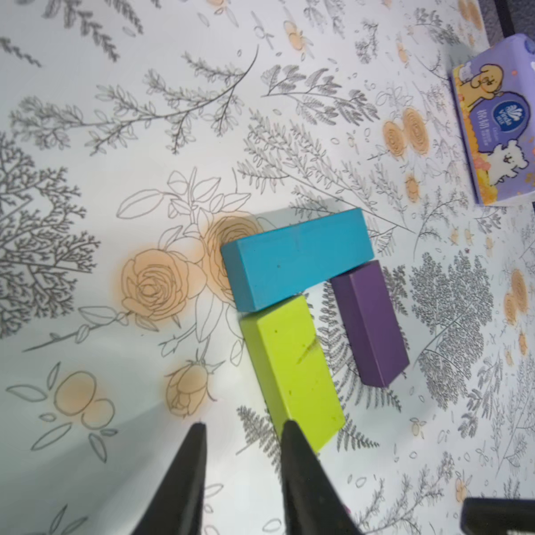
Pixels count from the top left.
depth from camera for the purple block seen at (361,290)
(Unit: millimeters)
I'd estimate 161 mm.

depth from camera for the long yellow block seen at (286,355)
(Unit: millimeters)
I'd estimate 128 mm.

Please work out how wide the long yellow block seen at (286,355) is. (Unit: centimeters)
3.2 cm, roughly.

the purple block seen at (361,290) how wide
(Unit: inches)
About 1.2 in.

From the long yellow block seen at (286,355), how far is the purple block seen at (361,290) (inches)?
Just about 2.4 in.

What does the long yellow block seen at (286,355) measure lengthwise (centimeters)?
Probably 6.1 cm.

